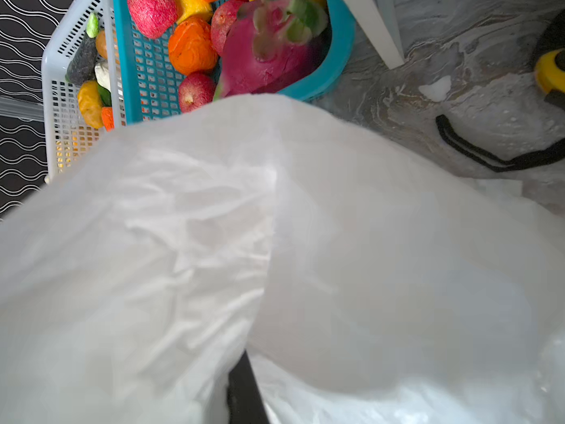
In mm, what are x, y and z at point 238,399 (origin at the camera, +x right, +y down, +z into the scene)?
(-11, 42, 66)

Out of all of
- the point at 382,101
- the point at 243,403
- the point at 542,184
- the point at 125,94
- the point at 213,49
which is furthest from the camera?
the point at 213,49

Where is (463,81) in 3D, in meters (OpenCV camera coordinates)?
(0.138, -0.098, 0.242)

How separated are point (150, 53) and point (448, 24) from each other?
1.039ft

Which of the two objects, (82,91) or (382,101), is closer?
(382,101)

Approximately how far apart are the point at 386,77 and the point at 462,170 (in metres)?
0.10

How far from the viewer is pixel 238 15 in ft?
0.73

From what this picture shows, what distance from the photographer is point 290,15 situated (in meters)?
0.21

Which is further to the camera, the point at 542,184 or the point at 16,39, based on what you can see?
the point at 16,39

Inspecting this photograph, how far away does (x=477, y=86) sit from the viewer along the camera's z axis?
0.24 m

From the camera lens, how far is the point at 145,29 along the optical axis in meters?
0.29

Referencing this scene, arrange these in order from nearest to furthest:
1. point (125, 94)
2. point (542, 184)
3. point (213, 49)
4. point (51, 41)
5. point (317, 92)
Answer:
point (317, 92), point (542, 184), point (125, 94), point (213, 49), point (51, 41)

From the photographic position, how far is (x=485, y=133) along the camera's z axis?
239mm

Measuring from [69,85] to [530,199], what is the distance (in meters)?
0.69

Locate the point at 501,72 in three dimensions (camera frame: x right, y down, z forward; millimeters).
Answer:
(157, -97, 232)

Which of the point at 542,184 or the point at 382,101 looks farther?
the point at 382,101

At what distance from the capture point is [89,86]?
438mm

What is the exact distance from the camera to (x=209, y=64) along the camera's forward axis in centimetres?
32.5

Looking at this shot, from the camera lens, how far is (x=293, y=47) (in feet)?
0.70

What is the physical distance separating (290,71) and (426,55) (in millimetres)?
116

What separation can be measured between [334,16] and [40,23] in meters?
0.60

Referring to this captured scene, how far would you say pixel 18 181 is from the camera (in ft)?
1.93

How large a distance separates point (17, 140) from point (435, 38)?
91.3 cm
